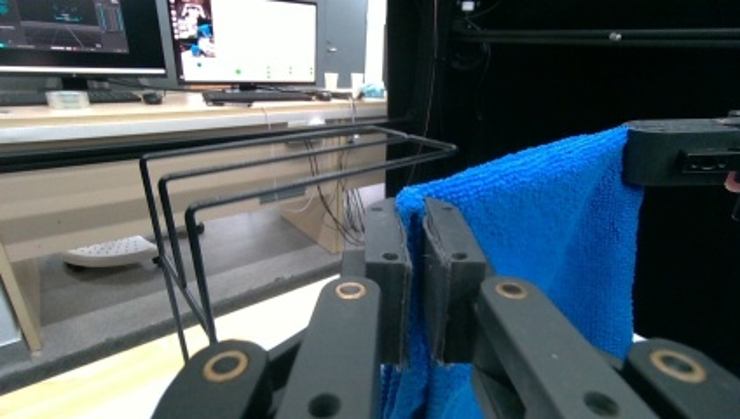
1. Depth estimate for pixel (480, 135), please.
Estimated at 1.5 meters.
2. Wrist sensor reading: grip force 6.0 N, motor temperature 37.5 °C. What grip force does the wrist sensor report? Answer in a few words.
6.0 N
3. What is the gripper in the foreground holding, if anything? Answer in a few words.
A blue towel
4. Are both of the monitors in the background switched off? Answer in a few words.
No, both are on.
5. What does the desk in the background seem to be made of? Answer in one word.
Wood
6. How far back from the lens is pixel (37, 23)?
1.3 meters from the camera.
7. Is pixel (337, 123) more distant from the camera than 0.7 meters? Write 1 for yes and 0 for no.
1
